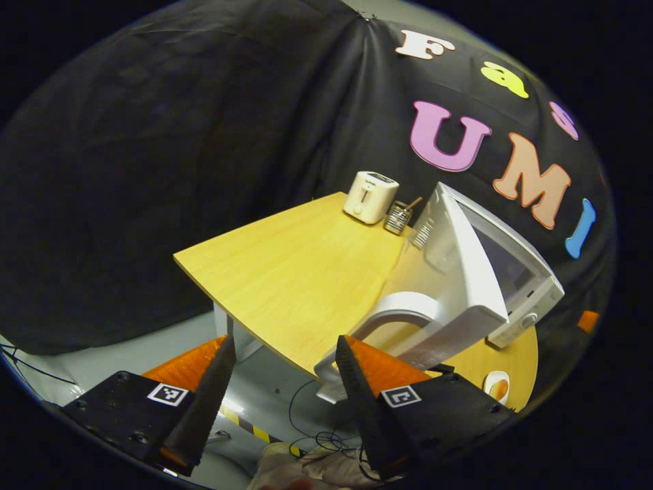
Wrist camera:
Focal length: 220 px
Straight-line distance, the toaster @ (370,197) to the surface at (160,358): 1073 mm.
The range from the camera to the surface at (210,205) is 552 mm.
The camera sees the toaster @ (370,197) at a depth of 644 mm.
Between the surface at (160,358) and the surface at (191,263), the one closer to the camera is the surface at (191,263).
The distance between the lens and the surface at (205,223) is 571 mm.
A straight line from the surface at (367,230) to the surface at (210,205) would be 480 mm long.
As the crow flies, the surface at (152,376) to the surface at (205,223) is 601 mm.
